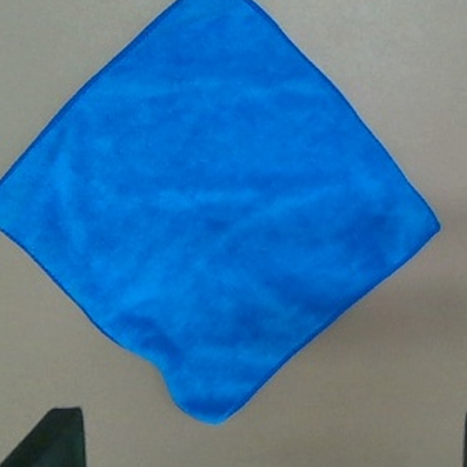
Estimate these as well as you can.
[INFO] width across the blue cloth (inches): 12
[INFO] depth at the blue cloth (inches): 22
